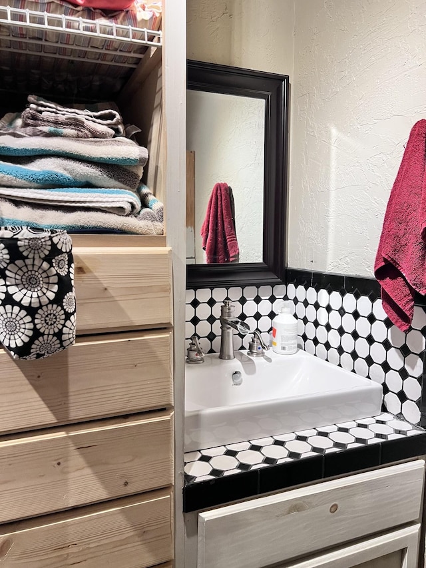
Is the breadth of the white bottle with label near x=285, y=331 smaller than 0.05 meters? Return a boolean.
False
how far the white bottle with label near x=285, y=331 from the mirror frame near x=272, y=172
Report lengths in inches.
Around 19.8 inches.
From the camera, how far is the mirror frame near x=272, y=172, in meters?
Around 2.068 meters.
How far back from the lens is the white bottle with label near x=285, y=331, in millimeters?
Around 2007 millimeters.
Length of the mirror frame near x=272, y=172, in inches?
Around 26.4 inches.
